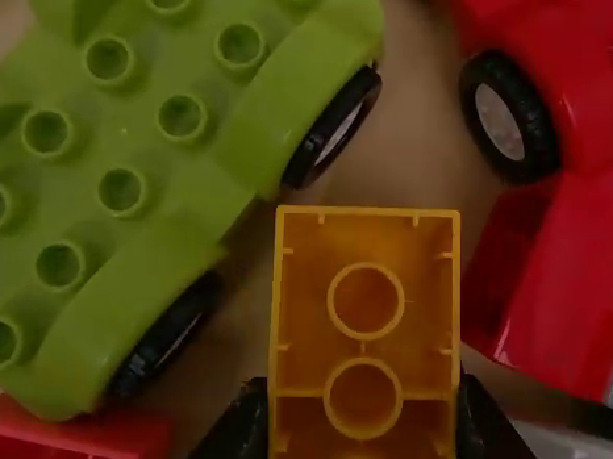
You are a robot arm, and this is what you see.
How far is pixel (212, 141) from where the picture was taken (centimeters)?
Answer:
9.4cm.
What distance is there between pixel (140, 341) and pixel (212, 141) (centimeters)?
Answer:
3.7cm.
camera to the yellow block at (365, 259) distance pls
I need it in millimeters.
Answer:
91mm.
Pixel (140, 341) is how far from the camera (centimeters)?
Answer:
8.8cm.
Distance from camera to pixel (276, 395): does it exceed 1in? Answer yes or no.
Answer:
Yes.
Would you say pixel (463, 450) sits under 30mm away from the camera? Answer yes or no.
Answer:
No.
